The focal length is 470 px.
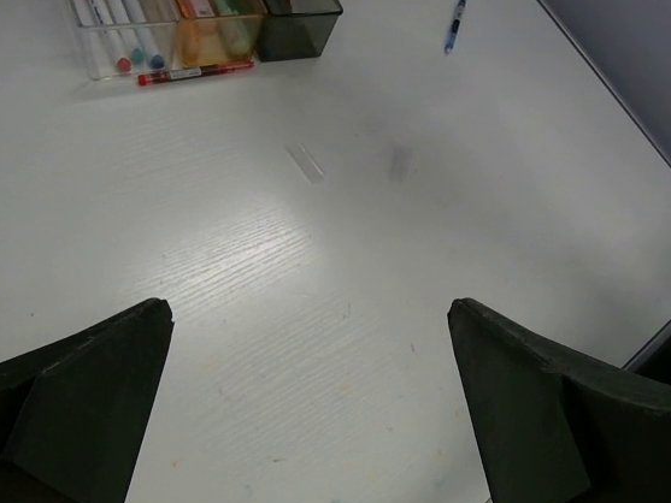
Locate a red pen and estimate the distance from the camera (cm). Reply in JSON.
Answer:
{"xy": [195, 74], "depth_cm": 45.5}

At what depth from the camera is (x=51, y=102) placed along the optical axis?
15.59 inches

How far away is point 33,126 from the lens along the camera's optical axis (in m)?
0.382

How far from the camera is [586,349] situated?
1.597 feet

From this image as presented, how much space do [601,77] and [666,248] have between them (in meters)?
0.278

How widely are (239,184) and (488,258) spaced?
262 millimetres

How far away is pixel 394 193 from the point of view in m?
0.481

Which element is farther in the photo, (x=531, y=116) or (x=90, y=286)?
(x=531, y=116)

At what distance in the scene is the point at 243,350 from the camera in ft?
1.217

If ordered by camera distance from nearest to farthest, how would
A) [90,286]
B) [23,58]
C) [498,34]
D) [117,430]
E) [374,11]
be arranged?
[117,430] < [90,286] < [23,58] < [374,11] < [498,34]

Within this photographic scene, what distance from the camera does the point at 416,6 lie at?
2.008ft

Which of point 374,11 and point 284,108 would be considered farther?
point 374,11

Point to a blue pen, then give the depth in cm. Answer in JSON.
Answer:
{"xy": [454, 23], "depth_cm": 61.9}

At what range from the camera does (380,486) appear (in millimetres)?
366

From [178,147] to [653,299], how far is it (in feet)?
1.793

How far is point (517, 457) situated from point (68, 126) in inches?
16.63

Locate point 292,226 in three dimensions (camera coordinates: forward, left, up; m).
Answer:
(0.427, 0.039, 0.022)

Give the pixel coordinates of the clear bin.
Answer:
(95, 51)

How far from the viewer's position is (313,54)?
0.517 m

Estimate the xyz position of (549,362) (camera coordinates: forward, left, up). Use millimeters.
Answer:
(91, -41, -21)
